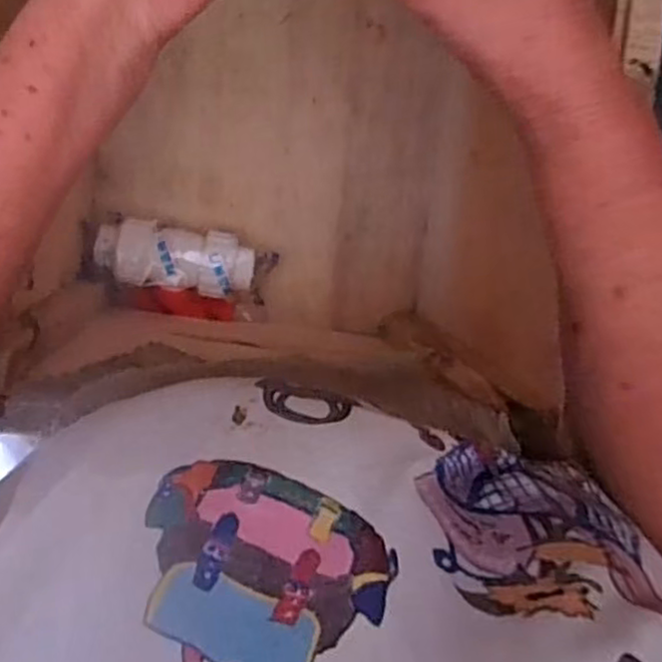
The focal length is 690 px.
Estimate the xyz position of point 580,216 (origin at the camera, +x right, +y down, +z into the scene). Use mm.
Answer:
(89, -45, 277)

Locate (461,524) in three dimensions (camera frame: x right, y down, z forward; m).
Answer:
(0.041, 0.064, 0.265)

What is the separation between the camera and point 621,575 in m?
0.253

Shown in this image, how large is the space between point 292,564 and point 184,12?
0.219 m

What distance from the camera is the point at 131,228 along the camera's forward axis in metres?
0.498

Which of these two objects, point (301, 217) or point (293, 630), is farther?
point (301, 217)

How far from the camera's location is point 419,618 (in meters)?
0.206

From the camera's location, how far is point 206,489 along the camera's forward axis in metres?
0.214

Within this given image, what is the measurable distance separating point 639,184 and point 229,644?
206mm

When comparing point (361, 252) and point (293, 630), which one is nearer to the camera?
point (293, 630)

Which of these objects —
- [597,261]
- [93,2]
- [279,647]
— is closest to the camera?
[279,647]

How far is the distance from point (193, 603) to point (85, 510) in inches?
1.72

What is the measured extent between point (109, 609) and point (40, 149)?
6.79 inches

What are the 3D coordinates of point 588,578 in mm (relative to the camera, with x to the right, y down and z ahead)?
(72, 71, 241)

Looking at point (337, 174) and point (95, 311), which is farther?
point (337, 174)

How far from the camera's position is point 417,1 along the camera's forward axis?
0.839ft

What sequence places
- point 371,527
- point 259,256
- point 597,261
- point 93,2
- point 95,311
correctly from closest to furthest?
point 371,527 < point 93,2 < point 597,261 < point 95,311 < point 259,256

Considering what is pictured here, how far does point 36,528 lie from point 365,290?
1.345ft

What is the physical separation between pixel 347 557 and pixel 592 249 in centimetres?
14.9

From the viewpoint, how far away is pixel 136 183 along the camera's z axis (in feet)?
1.747

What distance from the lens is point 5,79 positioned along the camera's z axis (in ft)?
0.790

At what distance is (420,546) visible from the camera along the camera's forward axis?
0.230m

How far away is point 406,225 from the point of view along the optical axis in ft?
1.870
